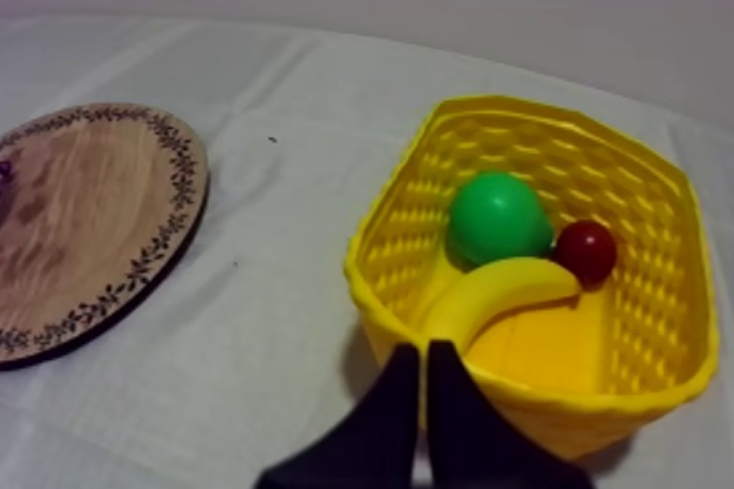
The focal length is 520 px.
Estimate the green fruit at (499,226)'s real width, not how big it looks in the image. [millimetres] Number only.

66

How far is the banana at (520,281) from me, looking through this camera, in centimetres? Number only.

33.3

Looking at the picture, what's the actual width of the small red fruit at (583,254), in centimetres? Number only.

4.6

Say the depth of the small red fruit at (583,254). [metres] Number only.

0.354

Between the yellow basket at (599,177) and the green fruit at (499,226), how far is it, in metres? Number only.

0.090

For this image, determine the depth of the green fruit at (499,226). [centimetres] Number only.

33.9

